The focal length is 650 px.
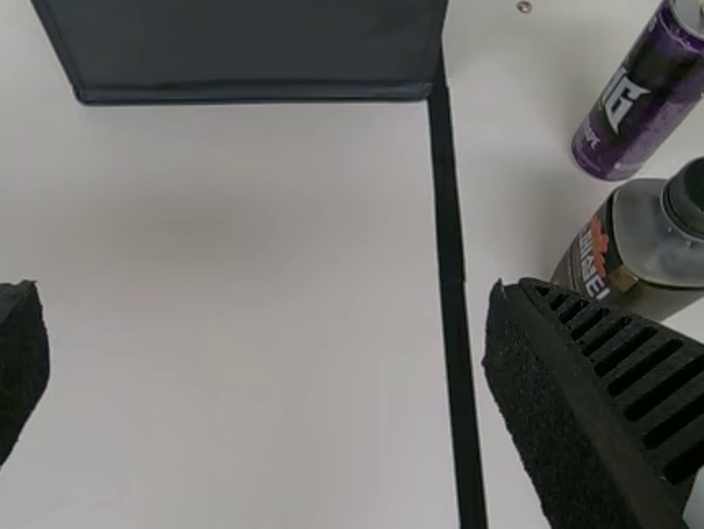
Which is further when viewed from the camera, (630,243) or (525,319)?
(630,243)

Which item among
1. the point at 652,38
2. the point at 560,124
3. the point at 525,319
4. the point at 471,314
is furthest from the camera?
the point at 560,124

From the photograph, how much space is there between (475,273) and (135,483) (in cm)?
27.4

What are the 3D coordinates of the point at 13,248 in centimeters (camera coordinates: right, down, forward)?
(-24.9, -1.1, 45.8)

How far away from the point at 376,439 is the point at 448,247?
0.152 metres

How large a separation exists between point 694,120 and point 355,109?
28.5 cm

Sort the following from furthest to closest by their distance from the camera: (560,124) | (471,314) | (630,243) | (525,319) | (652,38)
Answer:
(560,124)
(471,314)
(652,38)
(630,243)
(525,319)

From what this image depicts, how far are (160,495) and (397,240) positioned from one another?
9.46 inches

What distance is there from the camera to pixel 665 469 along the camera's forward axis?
73mm

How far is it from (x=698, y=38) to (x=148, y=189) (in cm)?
38.1

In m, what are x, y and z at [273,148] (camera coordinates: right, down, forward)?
(-0.063, -0.092, 0.510)

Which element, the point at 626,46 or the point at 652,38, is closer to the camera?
the point at 652,38

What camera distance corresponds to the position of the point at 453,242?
1.600 ft

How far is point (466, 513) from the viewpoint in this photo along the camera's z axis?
410mm

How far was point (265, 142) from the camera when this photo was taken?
1.681ft

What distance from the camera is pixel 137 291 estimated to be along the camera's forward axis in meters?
0.452

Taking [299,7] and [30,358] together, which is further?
[299,7]

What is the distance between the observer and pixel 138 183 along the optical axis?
0.488 m

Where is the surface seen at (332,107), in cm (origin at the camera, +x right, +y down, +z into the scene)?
(-1.7, -12.9, 53.1)

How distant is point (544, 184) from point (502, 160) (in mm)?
37

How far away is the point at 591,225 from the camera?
397 millimetres

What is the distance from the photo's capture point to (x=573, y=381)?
0.285ft

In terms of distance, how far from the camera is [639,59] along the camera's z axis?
425 millimetres
